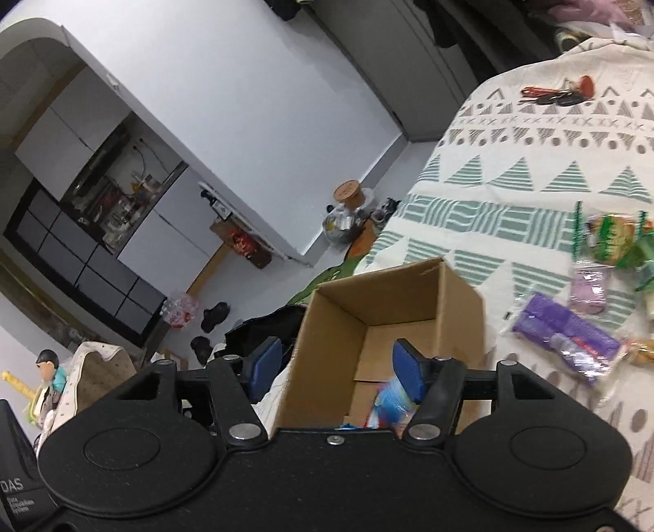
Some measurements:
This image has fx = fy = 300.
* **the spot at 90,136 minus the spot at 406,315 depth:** 51.4 in.
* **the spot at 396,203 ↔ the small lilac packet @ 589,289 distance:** 37.3 in.
